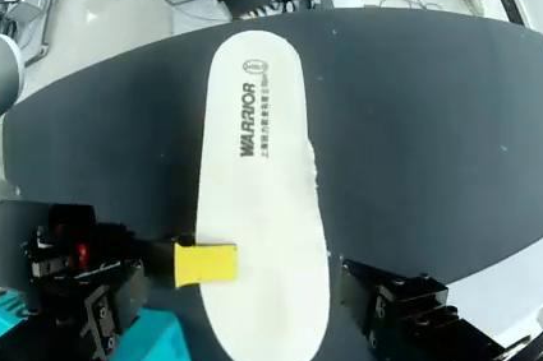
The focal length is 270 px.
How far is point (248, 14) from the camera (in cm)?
93.1
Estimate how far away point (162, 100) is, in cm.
34.3
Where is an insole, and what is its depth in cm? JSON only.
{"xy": [267, 316], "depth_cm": 15.6}
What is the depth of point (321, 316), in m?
0.156
